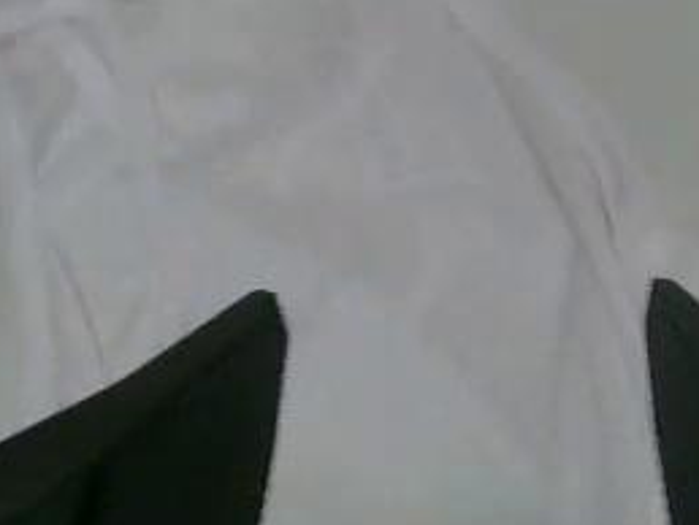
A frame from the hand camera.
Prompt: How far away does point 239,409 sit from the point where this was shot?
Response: Somewhere near 13 centimeters.

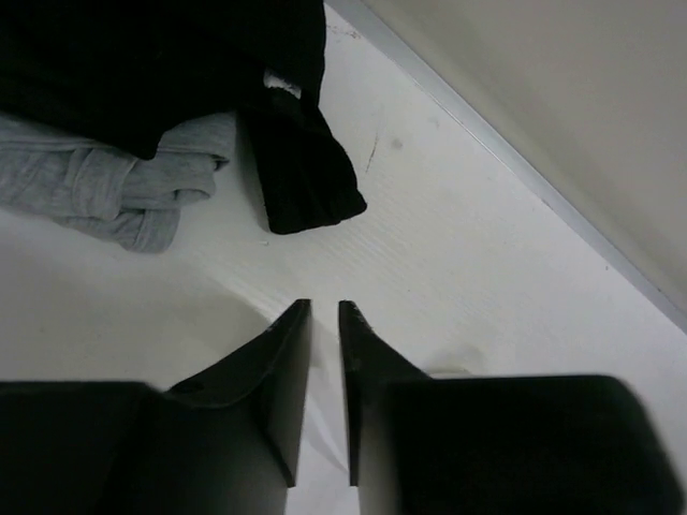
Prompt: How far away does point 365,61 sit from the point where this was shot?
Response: Somewhere near 26 centimeters.

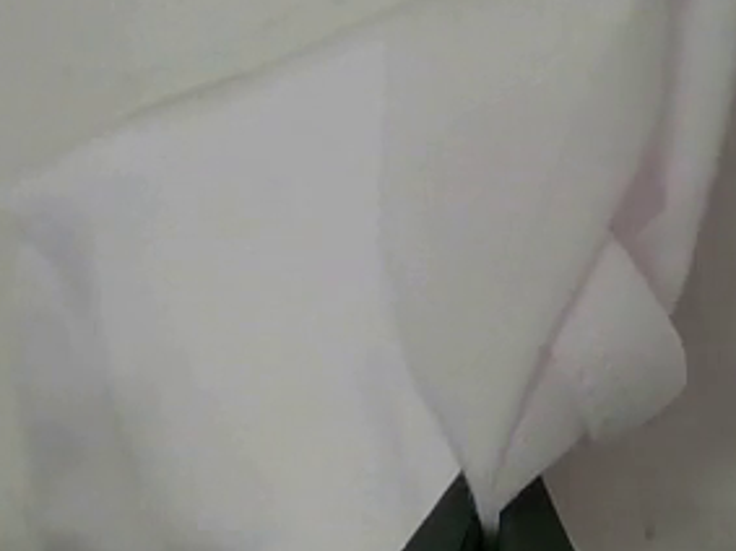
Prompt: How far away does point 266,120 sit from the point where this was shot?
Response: Somewhere near 29 centimeters.

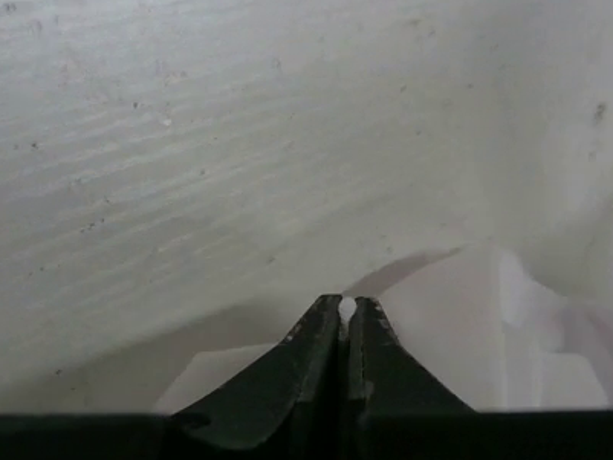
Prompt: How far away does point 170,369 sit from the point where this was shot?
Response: Somewhere near 15 centimeters.

